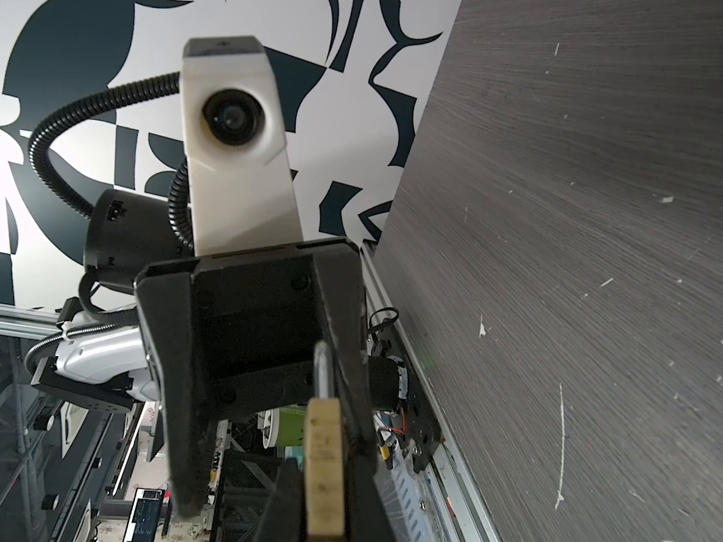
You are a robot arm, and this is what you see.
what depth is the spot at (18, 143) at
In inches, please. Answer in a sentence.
The distance from the camera to the spot at (18, 143) comes out to 21.0 in.
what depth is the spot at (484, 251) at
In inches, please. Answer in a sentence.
The distance from the camera to the spot at (484, 251) comes out to 15.6 in.
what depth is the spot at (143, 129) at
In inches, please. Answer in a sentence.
The distance from the camera to the spot at (143, 129) comes out to 22.3 in.
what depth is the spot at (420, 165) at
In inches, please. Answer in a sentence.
The distance from the camera to the spot at (420, 165) comes out to 22.3 in.
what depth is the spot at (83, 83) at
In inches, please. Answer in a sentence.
The distance from the camera to the spot at (83, 83) comes out to 20.4 in.
